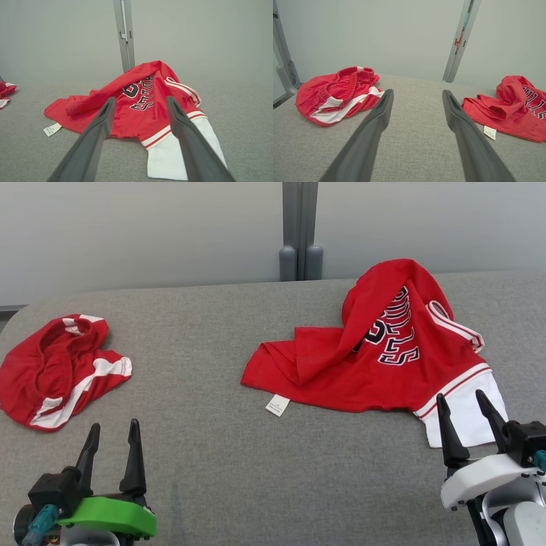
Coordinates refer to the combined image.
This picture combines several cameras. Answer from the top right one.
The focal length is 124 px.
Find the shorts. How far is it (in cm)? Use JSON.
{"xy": [335, 93], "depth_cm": 24.8}
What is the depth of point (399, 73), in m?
0.774
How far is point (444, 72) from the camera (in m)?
0.767
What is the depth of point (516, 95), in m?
0.327
